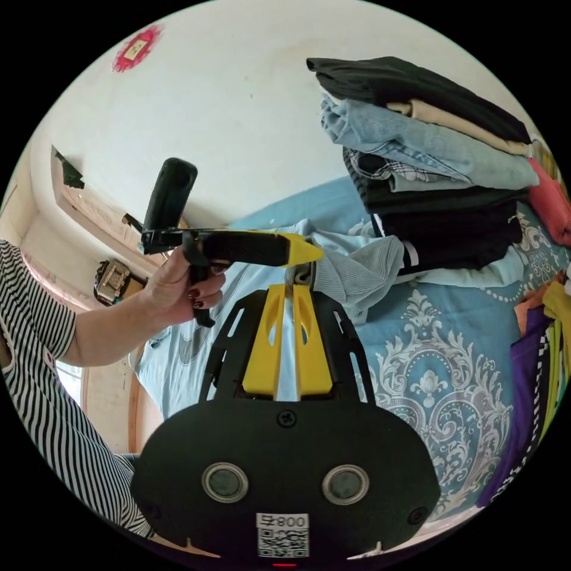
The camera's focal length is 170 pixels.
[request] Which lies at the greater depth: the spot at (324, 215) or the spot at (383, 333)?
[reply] Of the spot at (324, 215) and the spot at (383, 333), the one with the larger depth is the spot at (324, 215).
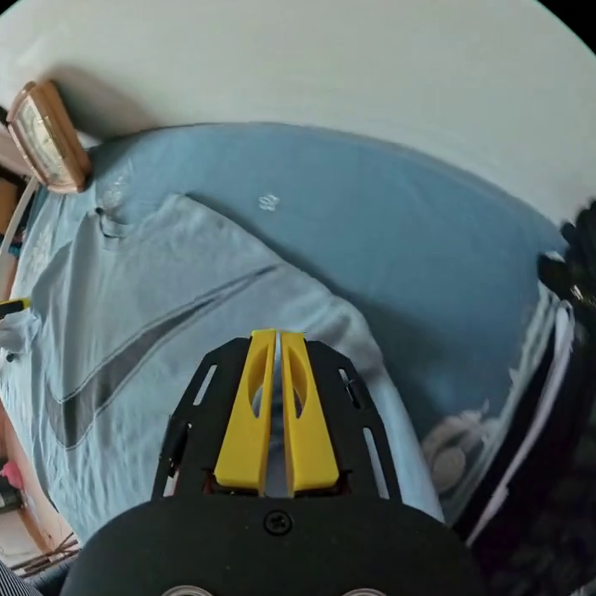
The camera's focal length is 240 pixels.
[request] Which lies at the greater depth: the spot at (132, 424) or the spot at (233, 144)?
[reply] Of the spot at (132, 424) and the spot at (233, 144), the one with the larger depth is the spot at (233, 144).
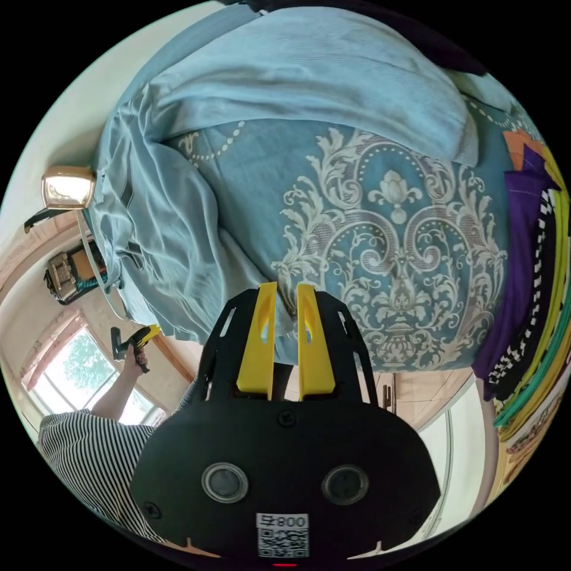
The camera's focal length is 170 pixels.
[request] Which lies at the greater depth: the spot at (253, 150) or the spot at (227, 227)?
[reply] Of the spot at (253, 150) and the spot at (227, 227), the one with the larger depth is the spot at (227, 227).
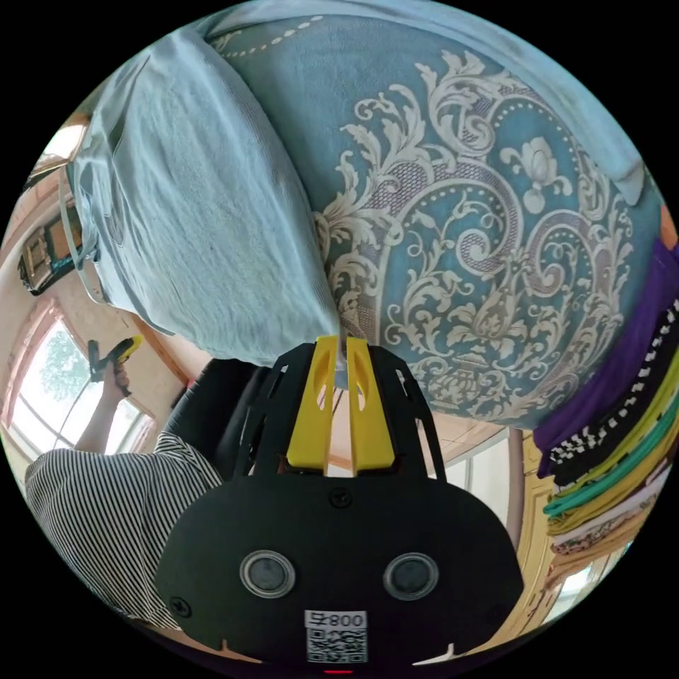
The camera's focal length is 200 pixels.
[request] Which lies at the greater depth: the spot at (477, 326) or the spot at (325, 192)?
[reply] Of the spot at (477, 326) and the spot at (325, 192), the one with the larger depth is the spot at (477, 326).
